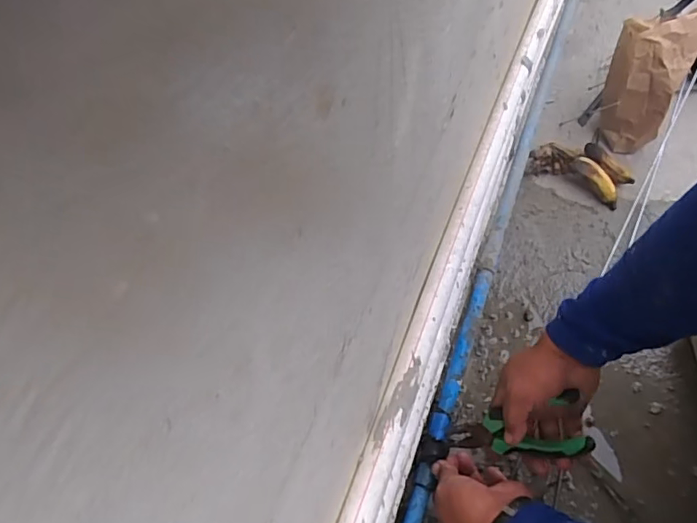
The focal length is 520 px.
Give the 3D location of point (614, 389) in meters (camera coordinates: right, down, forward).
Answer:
(0.364, 0.174, 0.677)

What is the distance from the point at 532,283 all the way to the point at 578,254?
9.6 cm

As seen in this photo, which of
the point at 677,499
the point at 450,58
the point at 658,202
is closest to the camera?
the point at 450,58

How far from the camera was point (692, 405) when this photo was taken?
652 mm

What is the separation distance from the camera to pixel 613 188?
2.678 feet

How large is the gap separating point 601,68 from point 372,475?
980mm

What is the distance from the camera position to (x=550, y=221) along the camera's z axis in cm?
82.7

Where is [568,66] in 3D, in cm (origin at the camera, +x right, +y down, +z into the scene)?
(46.2, -40.8, 102.3)

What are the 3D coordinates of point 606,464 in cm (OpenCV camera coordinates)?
(32.3, 25.3, 62.6)

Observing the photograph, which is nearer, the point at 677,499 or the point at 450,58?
the point at 450,58

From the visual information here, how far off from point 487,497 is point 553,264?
1.340 ft

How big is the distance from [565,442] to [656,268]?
0.222 m

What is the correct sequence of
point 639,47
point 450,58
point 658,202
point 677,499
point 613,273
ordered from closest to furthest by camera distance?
point 450,58, point 613,273, point 677,499, point 639,47, point 658,202

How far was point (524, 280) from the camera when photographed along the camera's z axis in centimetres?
77.3

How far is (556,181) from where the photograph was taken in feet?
2.830

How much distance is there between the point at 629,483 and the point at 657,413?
4.05 inches

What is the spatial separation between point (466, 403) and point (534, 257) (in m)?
0.259

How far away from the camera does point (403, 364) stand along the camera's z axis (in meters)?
0.442

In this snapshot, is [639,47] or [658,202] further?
[658,202]

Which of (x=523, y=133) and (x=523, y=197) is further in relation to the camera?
(x=523, y=197)

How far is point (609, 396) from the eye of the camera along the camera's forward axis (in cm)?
67.3

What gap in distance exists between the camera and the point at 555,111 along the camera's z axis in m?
0.962

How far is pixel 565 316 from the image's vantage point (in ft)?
1.608
